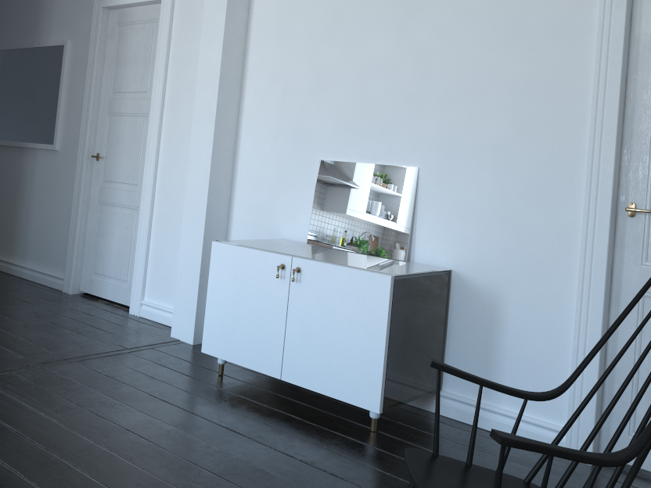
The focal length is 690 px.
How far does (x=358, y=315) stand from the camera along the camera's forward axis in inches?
128

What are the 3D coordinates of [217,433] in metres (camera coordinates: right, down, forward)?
(-0.47, 0.81, 3.14)

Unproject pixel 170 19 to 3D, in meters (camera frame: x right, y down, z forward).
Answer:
(-1.15, -1.65, 4.96)

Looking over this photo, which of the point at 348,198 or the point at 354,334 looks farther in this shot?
the point at 348,198

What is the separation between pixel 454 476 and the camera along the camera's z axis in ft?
6.47

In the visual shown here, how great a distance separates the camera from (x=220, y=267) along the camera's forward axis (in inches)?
151

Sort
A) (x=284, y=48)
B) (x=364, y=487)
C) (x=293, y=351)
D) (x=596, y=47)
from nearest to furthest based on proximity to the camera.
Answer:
(x=364, y=487), (x=596, y=47), (x=293, y=351), (x=284, y=48)

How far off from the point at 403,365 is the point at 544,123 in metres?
6.89

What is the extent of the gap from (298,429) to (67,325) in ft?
7.20

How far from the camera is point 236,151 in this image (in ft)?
14.9

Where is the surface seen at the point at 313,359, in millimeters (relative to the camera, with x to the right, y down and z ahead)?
(-56, 547, 3425)

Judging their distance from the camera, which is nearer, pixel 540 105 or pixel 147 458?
pixel 147 458

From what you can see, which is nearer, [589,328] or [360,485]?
[360,485]

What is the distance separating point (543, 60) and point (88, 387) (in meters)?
2.75

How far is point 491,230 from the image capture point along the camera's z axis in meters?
3.41

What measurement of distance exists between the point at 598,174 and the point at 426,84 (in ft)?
3.45

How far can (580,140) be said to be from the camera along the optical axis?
3110 millimetres

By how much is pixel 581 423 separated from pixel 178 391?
76.2 inches

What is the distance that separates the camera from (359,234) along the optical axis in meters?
3.87

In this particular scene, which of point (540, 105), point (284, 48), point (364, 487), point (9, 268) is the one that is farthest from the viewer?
point (9, 268)

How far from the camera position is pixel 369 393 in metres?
3.22

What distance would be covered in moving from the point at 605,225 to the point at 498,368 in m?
0.88

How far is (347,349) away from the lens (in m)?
3.29
